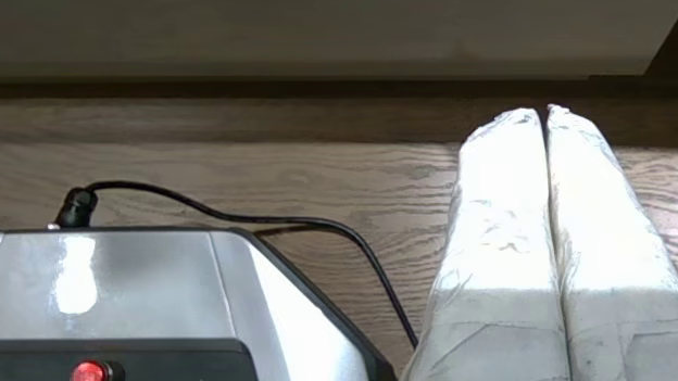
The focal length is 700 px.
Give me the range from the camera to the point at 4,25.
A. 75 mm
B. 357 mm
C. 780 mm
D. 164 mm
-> C
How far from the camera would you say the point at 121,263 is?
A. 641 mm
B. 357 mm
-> A
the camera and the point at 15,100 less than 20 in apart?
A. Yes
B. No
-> B
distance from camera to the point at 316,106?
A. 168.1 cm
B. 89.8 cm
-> B
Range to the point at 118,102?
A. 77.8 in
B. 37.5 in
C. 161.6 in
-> B
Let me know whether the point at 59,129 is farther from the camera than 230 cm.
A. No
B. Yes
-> A
